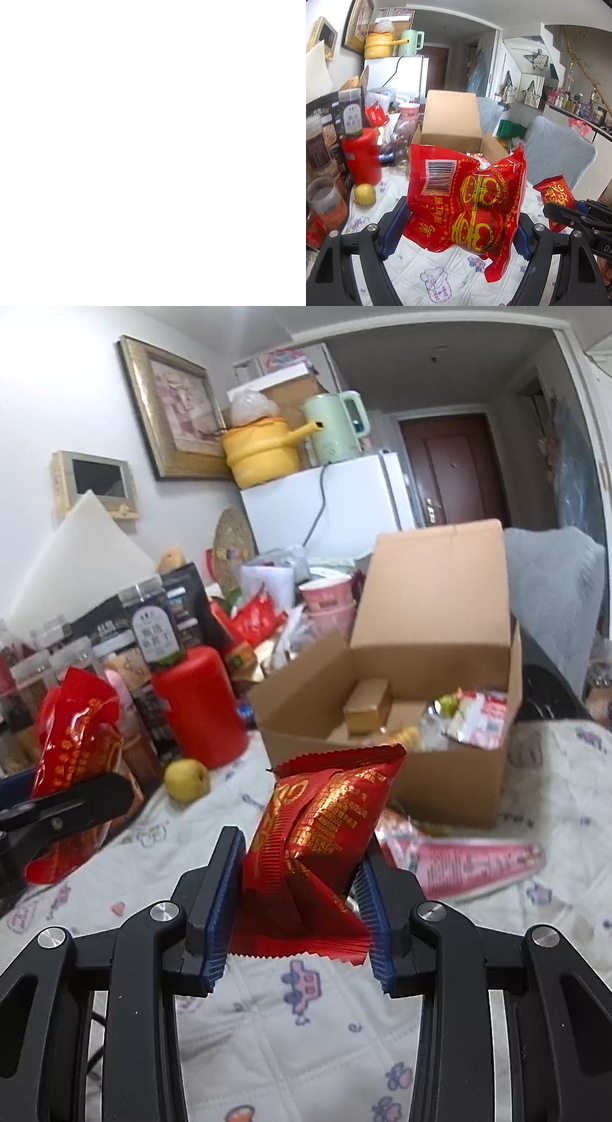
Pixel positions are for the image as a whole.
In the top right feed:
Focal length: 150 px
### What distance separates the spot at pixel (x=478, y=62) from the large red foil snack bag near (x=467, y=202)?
roughly 249.5 cm

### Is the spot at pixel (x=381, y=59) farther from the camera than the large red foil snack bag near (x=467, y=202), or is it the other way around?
the spot at pixel (x=381, y=59)

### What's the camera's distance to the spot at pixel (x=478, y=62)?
roughly 203.0 cm

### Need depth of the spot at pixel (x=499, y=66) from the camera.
roughly 180.1 cm

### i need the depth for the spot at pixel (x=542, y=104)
roughly 237.8 cm

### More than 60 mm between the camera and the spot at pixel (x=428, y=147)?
yes

